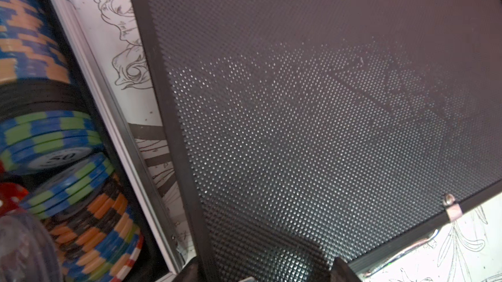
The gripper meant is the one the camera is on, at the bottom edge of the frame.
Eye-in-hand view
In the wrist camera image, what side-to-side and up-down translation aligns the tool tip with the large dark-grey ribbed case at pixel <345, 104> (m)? Right by 0.044m; up by 0.063m.
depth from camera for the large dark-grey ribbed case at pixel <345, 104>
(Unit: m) 0.112m.
